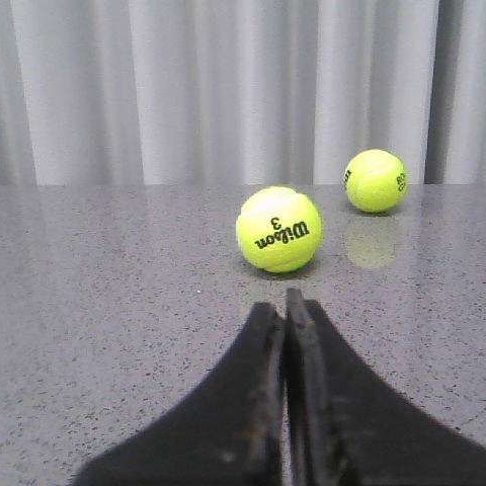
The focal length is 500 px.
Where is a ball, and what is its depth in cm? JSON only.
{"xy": [278, 225], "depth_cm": 36.5}
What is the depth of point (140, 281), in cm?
38.4
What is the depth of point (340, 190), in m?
0.644
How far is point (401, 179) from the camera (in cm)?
51.8
